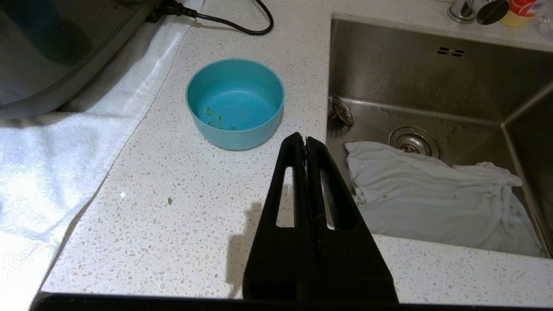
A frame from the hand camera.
What's the span of the round drain @ (411, 139) along its longest direction? [inches]
4.4
how far the round drain @ (411, 139) from the bowl @ (235, 89)
[inches]
18.1
the round drain @ (411, 139) vs the bowl @ (235, 89), which is further away
round drain
